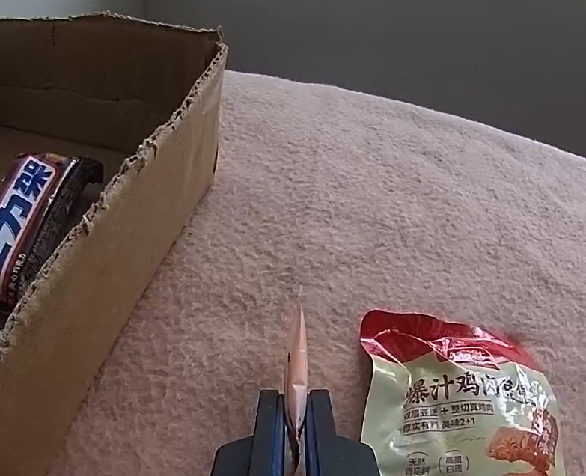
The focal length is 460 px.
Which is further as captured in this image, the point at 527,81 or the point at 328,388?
the point at 527,81

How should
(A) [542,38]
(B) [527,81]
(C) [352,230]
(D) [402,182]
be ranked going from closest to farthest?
1. (C) [352,230]
2. (D) [402,182]
3. (A) [542,38]
4. (B) [527,81]

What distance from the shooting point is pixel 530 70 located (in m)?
0.653

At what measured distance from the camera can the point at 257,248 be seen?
176 millimetres

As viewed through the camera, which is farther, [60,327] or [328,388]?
[328,388]

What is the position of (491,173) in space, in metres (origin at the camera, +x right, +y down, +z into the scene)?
(0.111, -0.038, 0.241)

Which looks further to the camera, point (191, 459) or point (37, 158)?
point (37, 158)

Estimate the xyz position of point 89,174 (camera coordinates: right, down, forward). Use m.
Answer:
(-0.080, -0.027, 0.168)

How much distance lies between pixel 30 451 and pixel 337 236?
136 mm

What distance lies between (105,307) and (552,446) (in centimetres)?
14.5

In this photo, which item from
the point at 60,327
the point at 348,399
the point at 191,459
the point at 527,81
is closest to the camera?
the point at 60,327

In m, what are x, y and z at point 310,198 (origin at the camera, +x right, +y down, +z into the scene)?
(0.008, -0.017, 0.199)

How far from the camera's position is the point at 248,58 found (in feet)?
2.302

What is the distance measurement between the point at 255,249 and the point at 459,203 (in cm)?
10.5

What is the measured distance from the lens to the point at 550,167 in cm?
26.2

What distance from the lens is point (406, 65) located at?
0.683 metres

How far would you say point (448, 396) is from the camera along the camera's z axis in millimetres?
128

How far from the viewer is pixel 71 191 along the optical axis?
0.156 meters

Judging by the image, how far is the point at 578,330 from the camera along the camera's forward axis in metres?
0.172

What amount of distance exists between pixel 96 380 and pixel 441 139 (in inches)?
8.57

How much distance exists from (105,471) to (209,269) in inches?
3.17

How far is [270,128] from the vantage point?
0.234 m

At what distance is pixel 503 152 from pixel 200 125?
19.6cm
